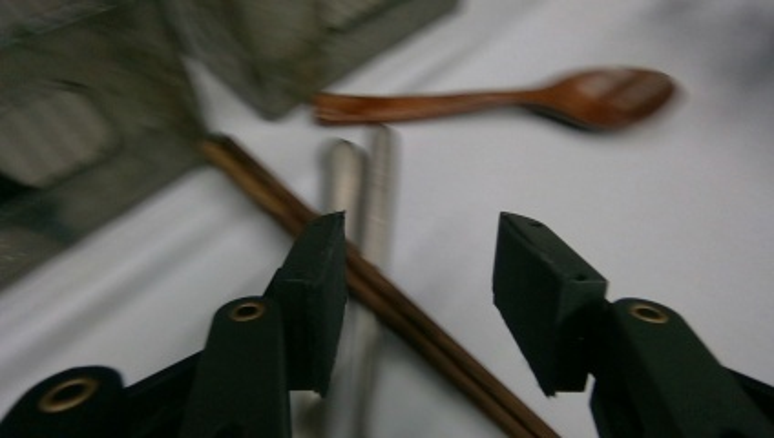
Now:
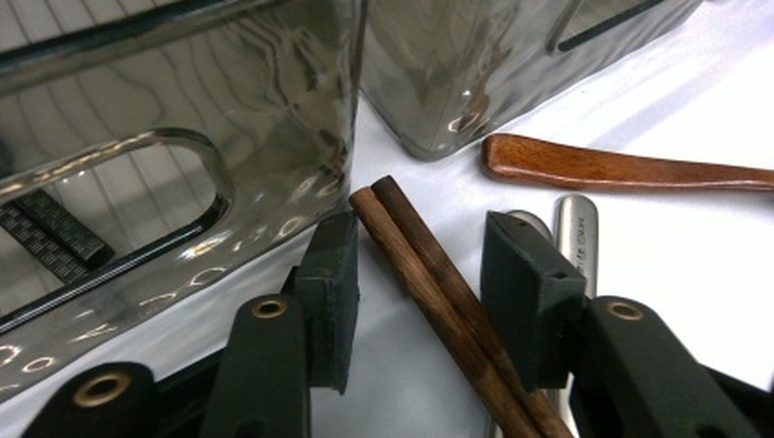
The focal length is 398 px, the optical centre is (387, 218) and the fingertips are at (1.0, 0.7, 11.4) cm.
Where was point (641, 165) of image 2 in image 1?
[427, 101]
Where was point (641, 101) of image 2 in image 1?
[429, 60]
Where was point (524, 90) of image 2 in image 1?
[333, 60]
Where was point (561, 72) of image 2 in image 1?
[360, 46]
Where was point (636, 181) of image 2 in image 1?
[424, 112]
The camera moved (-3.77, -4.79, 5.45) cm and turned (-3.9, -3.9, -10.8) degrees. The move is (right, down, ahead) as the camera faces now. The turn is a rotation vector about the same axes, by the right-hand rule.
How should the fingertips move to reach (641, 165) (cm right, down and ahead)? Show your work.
Match in image 1: (427, 101)
Lens distortion: small
Corrected for the turn = (427, 101) rotated by (3.9, 3.9, 10.8) degrees = (480, 82)
Shift in x = 480 - 641 = -161 px
Pixels from centre = 480 - 387 = 93 px
Depth = (focal length * move right - pixels from centre * move ahead) / shift = (398 * (-3.77) - 93 * 5.45) / (-161) = (-1500.46 - 506.85) / (-161) = -2007.31 / (-161) = 12.5 cm
Right of the camera = (x - centre x) * depth / focal length = (641 - 387) * 12.5 / 398 = 8.0 cm
Down from the camera = (y - centre y) * depth / focal length = (165 - 218) * 12.5 / 398 = -1.7 cm
From the fingertips = (right, down, depth) - fingertips = (8.0, -1.7, 12.5) - (1.0, 0.7, 11.4) = (7.0, -2.4, 1.1) cm
Is that point where the fingertips would close? no
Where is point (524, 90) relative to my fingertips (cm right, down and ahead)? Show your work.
Match in image 1: (333, 60)
Lens distortion: small
Corrected for the turn = (333, 60) rotated by (3.9, 3.9, 10.8) degrees = (393, 24)
Shift in x = 393 - 524 = -131 px
Pixels from centre = 393 - 387 = 6 px
Depth = (focal length * move right - pixels from centre * move ahead) / shift = (398 * (-3.77) - 6 * 5.45) / (-131) = (-1500.46 - 32.7) / (-131) = -1533.16 / (-131) = 11.7 cm
Right of the camera = (x - centre x) * depth / focal length = (524 - 387) * 11.7 / 398 = 4.0 cm
Down from the camera = (y - centre y) * depth / focal length = (90 - 218) * 11.7 / 398 = -3.8 cm
From the fingertips = (right, down, depth) - fingertips = (4.0, -3.8, 11.7) - (1.0, 0.7, 11.4) = (3.0, -4.5, 0.3) cm
Is that point where the fingertips would close? no
